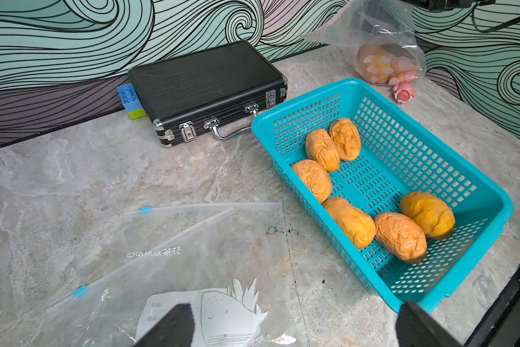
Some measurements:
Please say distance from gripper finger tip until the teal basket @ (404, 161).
It's 42.3 centimetres.

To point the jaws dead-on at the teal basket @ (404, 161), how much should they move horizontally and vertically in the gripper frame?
Move the gripper 21.2 centimetres to the right and 9.1 centimetres down.

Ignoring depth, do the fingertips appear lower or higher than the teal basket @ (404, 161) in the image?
In the image, the fingertips appear lower than the teal basket @ (404, 161).

